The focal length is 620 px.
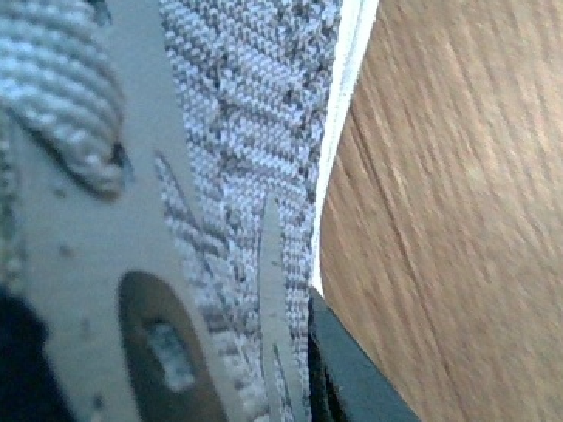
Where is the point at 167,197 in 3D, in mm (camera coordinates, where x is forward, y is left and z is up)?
(61, 11, 1)

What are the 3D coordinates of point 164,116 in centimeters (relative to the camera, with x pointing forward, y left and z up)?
(6.3, 1.2, 1.0)

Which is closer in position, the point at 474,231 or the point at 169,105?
the point at 169,105

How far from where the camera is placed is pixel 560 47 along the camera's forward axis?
14.2cm

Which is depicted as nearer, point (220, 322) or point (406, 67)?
point (220, 322)

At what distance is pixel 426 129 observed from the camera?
0.15 metres

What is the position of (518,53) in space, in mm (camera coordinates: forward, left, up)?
(143, -53, 35)

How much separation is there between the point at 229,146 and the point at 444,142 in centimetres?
8.7

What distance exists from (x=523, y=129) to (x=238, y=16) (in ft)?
0.31

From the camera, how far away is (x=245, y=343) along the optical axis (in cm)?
6.9

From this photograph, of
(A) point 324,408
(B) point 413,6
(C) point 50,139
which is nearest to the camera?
(C) point 50,139

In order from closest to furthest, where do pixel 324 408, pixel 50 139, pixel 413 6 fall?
pixel 50 139 < pixel 324 408 < pixel 413 6

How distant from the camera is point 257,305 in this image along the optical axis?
7.4 cm

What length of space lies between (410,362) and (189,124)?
0.11 meters

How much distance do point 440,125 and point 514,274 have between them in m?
0.04

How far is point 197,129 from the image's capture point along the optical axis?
0.221ft

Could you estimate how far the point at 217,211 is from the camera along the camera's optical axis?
0.07 meters

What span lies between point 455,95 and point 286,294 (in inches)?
3.27

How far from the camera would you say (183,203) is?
63 millimetres

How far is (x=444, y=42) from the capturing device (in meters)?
0.14

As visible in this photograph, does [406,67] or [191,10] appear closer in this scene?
[191,10]

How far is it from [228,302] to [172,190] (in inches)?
0.56

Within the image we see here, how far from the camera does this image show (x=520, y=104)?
0.476ft
